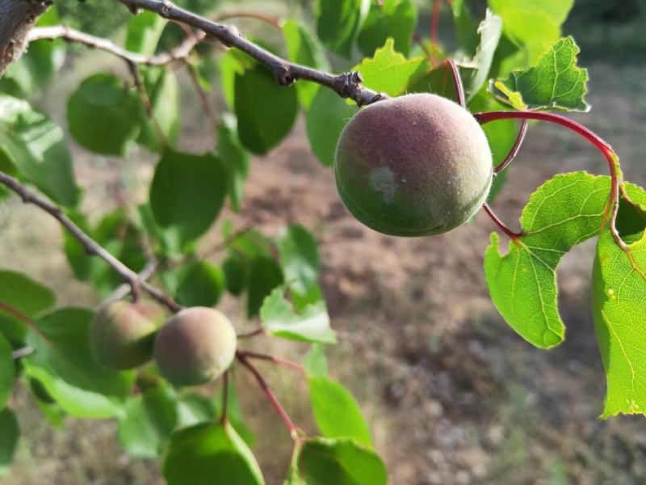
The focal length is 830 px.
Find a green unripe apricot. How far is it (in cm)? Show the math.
Position in the image: (413, 165)
Opposite edges: (334, 168), (491, 163)
Size in pixels = √((491 − 334)² + (168 − 163)²) = 157 px
Physical size ≈ 3.5 cm
Depth = focal length × physical size / size in pixels = 830 × 3.5 / 157 = 18.5 cm
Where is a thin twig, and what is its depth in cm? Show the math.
Position in the image: (116, 48)
Opposite edges: (29, 34), (189, 53)
Size in pixels = √((189 − 29)² + (53 − 34)²) = 161 px
Physical size ≈ 5.7 cm
Depth = focal length × physical size / size in pixels = 830 × 5.7 / 161 = 29.4 cm
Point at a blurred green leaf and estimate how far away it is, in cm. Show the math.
Position in the image: (74, 353)
Opposite edges: (36, 320), (124, 398)
Size in pixels = √((124 − 36)² + (398 − 320)²) = 118 px
Physical size ≈ 4.4 cm
Depth = focal length × physical size / size in pixels = 830 × 4.4 / 118 = 30.9 cm
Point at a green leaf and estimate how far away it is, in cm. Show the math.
Position in the image: (543, 253)
Opposite edges: (512, 326), (581, 172)
Size in pixels = √((581 − 512)² + (326 − 172)²) = 169 px
Physical size ≈ 4.4 cm
Depth = focal length × physical size / size in pixels = 830 × 4.4 / 169 = 21.6 cm
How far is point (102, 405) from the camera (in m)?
0.318
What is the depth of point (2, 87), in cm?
31.2
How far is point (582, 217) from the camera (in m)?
0.209
